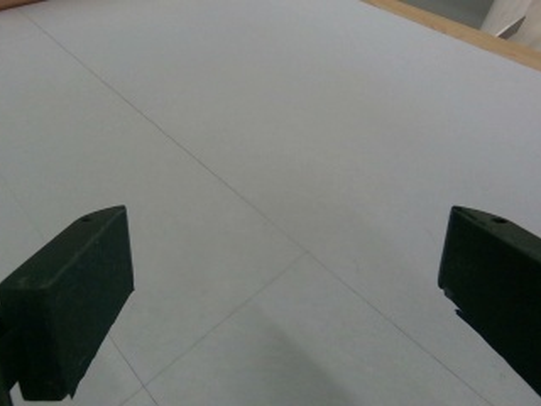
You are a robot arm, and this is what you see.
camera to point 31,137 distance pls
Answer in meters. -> 0.220 meters.
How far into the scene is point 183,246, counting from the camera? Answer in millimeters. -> 178 millimeters.
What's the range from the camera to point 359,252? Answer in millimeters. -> 186 millimeters.
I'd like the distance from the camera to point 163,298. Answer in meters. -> 0.159 meters.
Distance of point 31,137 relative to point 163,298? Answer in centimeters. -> 14.4 centimeters.
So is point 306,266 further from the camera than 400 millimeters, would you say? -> No.
